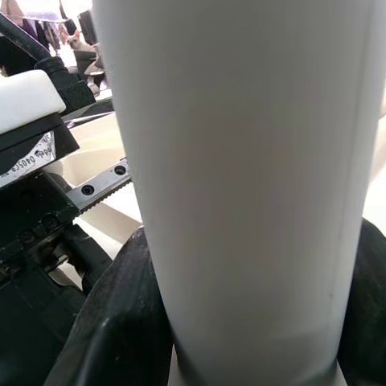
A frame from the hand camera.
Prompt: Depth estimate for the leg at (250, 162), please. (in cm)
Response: 5.7 cm

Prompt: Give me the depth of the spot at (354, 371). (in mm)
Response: 60 mm

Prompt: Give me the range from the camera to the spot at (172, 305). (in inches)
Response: 2.4 in

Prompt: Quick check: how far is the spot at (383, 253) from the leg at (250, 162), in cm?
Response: 3.2 cm

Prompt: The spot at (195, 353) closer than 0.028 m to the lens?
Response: no

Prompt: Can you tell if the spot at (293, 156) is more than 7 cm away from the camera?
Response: no

